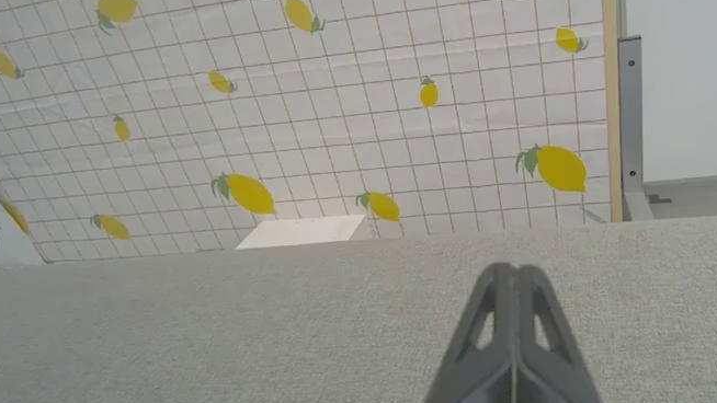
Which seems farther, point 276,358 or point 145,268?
point 145,268

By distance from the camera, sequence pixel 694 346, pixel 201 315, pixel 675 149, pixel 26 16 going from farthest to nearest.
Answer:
pixel 26 16 > pixel 675 149 > pixel 201 315 > pixel 694 346

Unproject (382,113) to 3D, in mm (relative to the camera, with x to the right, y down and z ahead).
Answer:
(45, -151, 961)

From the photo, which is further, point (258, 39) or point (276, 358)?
point (258, 39)

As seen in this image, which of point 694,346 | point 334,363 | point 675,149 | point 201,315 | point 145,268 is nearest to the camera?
point 694,346

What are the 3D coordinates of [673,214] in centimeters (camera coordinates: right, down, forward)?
(63.9, 2.3, 100.0)

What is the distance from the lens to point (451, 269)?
39.6cm

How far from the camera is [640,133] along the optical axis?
0.96 meters

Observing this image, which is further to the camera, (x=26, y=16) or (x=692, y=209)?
(x=26, y=16)

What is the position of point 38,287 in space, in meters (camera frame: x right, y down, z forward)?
(-0.288, 0.081, 0.578)

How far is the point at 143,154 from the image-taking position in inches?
46.33

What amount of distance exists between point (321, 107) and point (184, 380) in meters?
0.69

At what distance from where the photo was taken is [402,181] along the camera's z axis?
100.8 cm

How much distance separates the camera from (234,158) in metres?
1.11

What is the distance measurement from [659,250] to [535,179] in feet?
1.89

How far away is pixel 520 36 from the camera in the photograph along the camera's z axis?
0.82 m

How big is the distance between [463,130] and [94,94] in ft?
2.26

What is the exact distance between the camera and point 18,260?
146.5 cm

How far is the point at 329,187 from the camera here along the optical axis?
1067mm

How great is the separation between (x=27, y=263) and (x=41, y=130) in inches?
15.46

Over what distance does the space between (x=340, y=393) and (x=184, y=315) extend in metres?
0.18

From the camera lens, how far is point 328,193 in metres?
1.08

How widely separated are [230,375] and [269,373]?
0.084 ft
